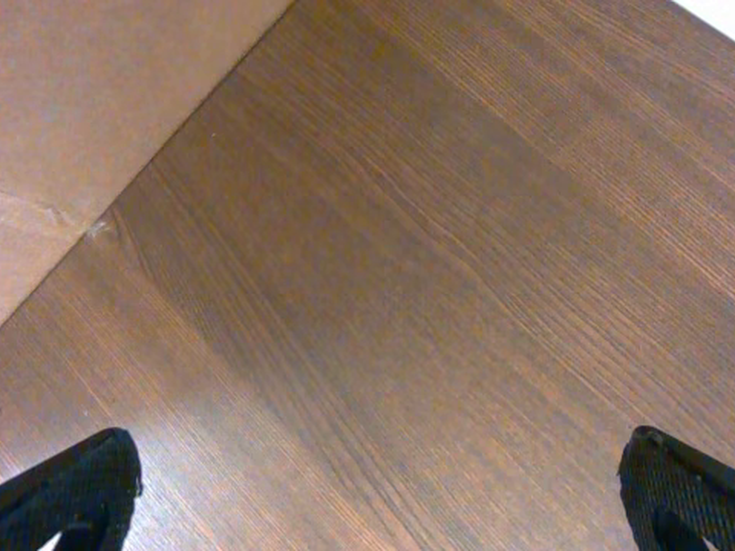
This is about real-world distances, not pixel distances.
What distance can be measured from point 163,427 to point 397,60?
34.2cm

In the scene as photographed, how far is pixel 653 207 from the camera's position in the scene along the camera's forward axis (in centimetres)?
33.9

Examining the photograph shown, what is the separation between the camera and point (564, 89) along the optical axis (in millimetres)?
363

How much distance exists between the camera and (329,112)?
0.399 meters

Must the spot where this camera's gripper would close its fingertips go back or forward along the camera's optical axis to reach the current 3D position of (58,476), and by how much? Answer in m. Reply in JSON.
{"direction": "back", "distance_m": 0.020}

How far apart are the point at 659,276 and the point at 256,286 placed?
0.293 meters

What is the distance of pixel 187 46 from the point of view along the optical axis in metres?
0.377

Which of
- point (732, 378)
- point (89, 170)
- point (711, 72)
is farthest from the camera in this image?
point (89, 170)

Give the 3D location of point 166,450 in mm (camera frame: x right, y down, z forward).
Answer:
(-155, 136, 389)

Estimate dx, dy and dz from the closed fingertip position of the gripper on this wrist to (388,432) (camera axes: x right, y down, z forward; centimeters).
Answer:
(1.2, 7.8, 26.1)

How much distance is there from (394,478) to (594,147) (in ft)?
0.911

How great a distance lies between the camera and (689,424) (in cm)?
31.6

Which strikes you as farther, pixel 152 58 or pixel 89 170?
pixel 89 170

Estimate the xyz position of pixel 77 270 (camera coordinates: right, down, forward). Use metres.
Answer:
(-0.244, -0.004, 0.427)

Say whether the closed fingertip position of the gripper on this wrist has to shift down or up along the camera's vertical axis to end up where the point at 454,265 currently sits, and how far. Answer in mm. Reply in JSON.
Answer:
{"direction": "up", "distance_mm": 41}

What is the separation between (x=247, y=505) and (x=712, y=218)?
0.390 m

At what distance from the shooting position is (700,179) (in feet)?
1.097

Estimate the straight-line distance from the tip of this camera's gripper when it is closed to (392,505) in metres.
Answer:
0.284

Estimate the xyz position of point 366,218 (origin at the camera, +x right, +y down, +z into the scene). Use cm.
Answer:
(0.0, -4.4, 38.1)

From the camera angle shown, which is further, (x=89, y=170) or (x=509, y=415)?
(x=89, y=170)

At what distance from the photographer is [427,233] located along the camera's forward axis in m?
0.369

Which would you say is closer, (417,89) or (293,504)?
(293,504)

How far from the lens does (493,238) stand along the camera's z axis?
359 mm

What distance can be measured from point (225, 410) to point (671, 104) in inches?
15.67

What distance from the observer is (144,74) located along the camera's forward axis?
36.5cm

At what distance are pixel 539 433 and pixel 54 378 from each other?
15.20 inches

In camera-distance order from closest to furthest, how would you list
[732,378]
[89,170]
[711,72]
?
1. [732,378]
2. [711,72]
3. [89,170]
